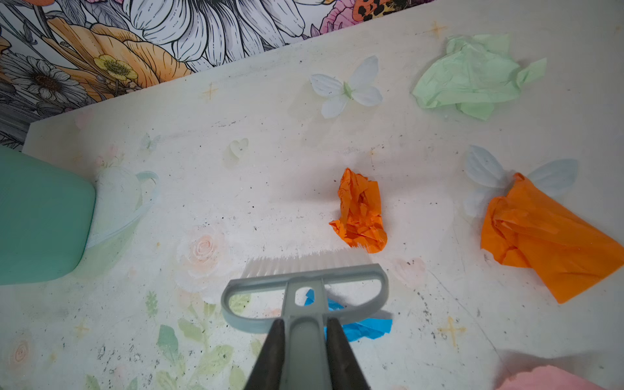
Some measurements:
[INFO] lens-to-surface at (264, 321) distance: 0.11 m
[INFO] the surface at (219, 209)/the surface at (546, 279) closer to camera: the surface at (546, 279)
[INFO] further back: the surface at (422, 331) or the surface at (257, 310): the surface at (257, 310)
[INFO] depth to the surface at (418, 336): 0.23 m
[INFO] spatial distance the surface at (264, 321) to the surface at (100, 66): 0.58 m
